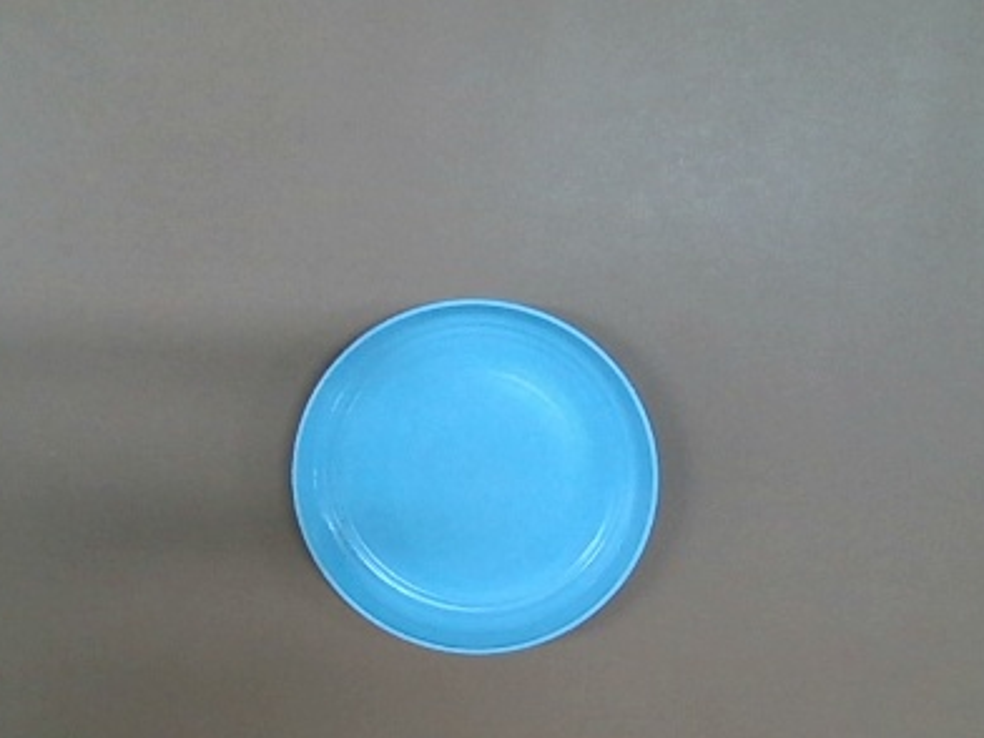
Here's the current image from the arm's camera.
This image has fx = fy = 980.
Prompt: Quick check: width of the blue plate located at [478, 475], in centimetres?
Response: The true width of the blue plate located at [478, 475] is 19.8 centimeters.

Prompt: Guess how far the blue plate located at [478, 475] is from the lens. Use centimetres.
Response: Relative to the camera, the blue plate located at [478, 475] sits at a depth of 54.4 centimeters.

